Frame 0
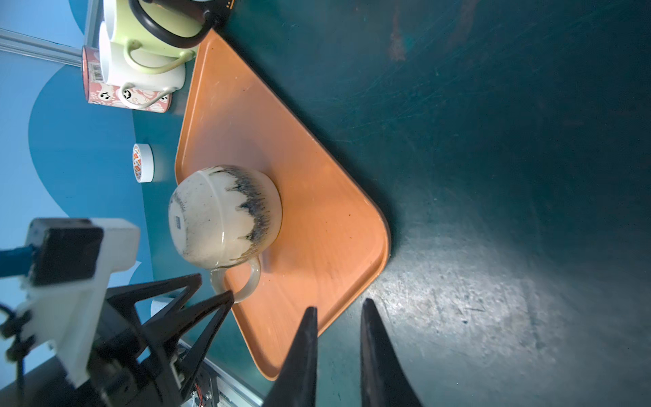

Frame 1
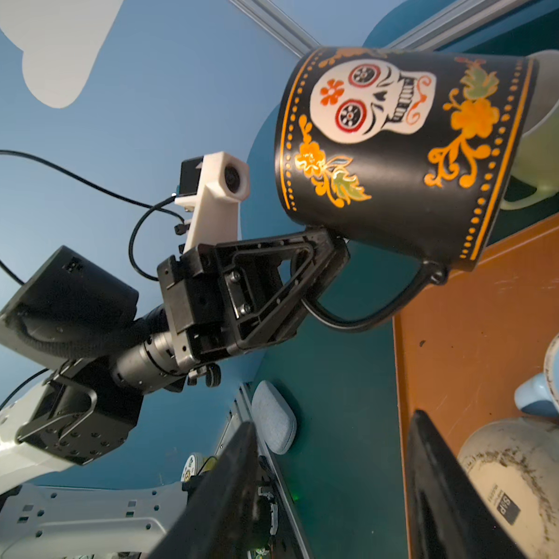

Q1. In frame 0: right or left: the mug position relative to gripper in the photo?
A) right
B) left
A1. B) left

